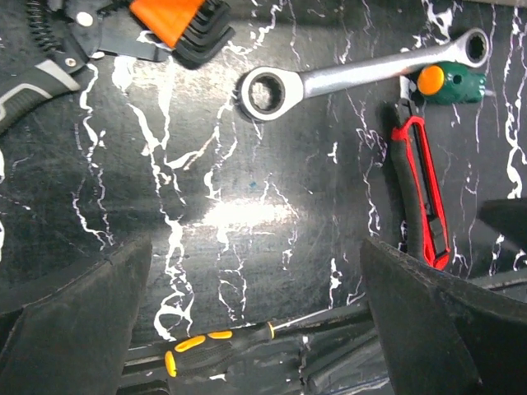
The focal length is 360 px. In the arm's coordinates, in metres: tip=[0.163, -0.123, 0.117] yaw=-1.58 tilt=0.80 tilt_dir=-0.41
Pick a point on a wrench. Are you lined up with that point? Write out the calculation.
Wrench: at (293, 86)
Spot straight below the gripper: (199, 203)
Gap right in the picture ≈ 0.065 m
Gap up in the picture ≈ 0.081 m
Picture right, in the arm's axes = (cos(yaw), sin(yaw)) = (cos(-1.58), sin(-1.58)) = (-0.009, -1.000)
Picture up, in the arm's axes = (-sin(yaw), cos(yaw)) = (1.000, -0.009)
Move = gap right × picture right + gap up × picture up = 0.065 × (-0.009, -1.000) + 0.081 × (1.000, -0.009) = (0.080, -0.066) m
Goal = tip + move = (0.163, -0.123) + (0.080, -0.066) = (0.243, -0.189) m
Length of the move = √(0.080² + (-0.066)²) = 0.104 m
Lined up (within 0.02 m)? 0.104 ≥ 0.02, so no
